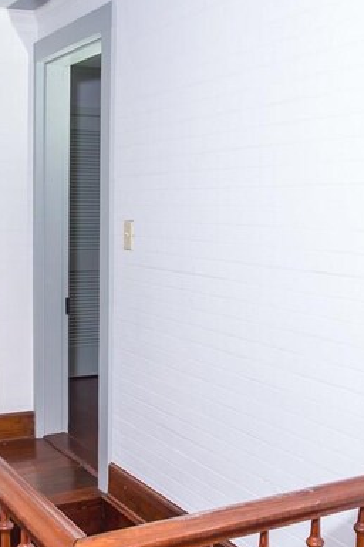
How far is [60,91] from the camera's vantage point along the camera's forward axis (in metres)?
4.58

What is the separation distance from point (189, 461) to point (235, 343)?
1.96 feet

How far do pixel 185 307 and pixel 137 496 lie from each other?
0.95 metres

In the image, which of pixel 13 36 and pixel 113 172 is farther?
pixel 13 36

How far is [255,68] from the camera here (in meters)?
2.70

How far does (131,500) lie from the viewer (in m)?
3.57

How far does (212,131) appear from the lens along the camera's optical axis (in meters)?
2.95

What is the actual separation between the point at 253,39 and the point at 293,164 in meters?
0.48

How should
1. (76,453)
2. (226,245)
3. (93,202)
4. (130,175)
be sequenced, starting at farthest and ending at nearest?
(93,202) > (76,453) > (130,175) > (226,245)

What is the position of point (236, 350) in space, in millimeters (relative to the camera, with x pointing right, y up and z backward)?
(189, -269, -2829)

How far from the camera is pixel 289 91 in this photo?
2.54 m

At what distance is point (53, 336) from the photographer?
4666mm

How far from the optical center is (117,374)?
146 inches

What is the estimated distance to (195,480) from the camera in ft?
10.2

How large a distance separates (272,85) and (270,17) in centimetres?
22

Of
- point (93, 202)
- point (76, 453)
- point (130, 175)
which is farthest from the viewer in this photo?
point (93, 202)

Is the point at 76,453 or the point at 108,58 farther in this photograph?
the point at 76,453

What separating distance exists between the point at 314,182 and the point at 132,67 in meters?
1.38

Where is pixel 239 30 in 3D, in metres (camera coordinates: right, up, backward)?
(0.19, 0.82, -2.78)

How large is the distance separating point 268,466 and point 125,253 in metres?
1.31

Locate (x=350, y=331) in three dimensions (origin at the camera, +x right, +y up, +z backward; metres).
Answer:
(0.47, -0.17, -2.30)

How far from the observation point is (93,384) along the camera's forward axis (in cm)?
639

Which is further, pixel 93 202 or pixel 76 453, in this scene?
pixel 93 202
